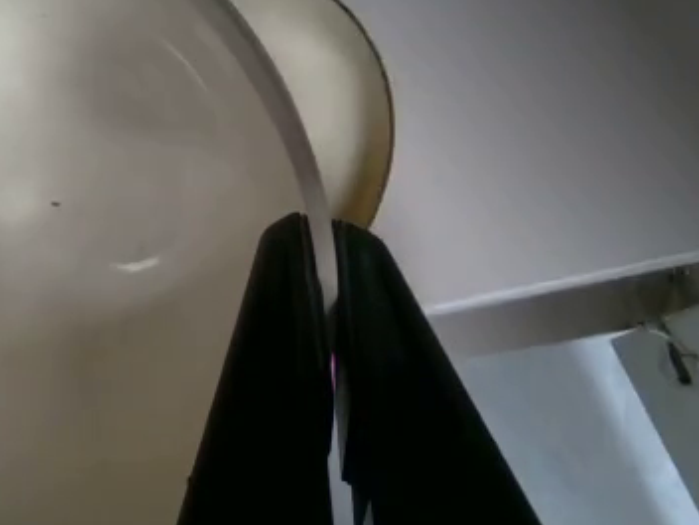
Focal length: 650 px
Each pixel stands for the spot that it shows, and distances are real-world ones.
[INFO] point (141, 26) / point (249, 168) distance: 4.0 centimetres.
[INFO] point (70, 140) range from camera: 16.6 centimetres.
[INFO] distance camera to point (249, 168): 15.2 centimetres.
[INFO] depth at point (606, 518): 56.5 centimetres.
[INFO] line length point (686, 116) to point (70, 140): 17.7 centimetres.
